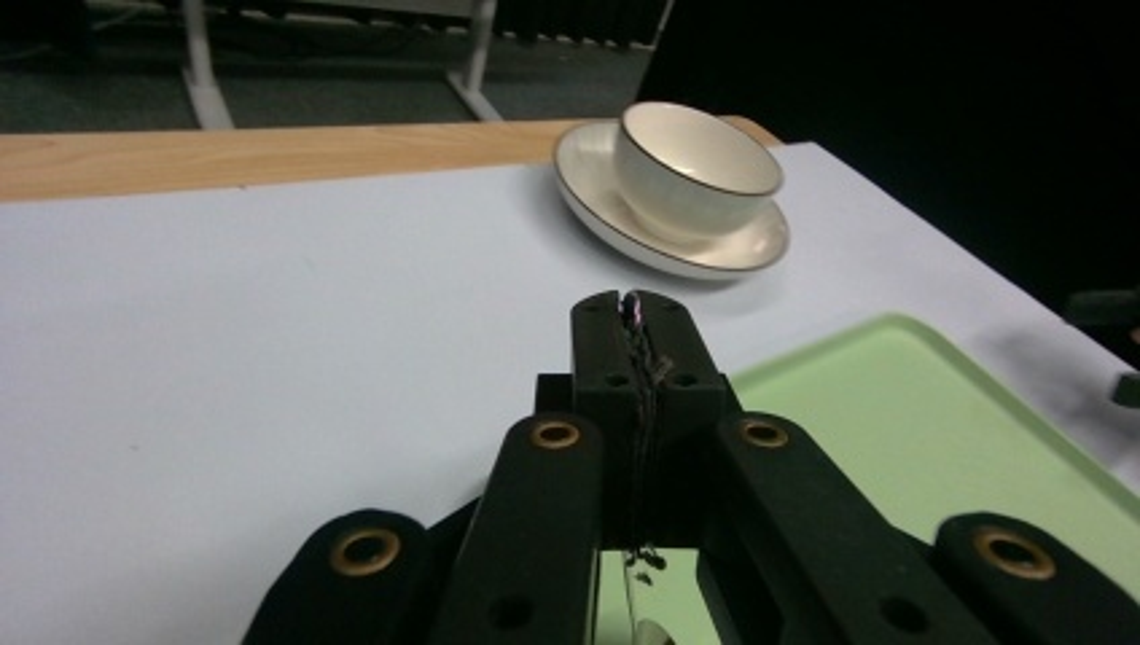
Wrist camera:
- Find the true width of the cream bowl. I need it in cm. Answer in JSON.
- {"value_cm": 9.8}
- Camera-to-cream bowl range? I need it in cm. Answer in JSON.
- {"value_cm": 36.3}
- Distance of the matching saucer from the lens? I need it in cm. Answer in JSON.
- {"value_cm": 35.9}
